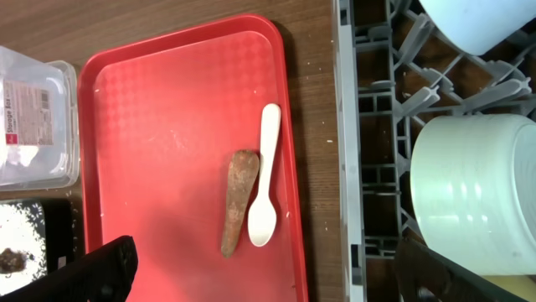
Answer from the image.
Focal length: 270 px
Relative to the gripper, the rack at (347,169) is on the right.
The side offset from the fingertips to the bowl at (477,193) works out to 0.120 meters to the right.
The straight-line distance between the gripper tips and the spoon at (265,179) is 0.207 meters.
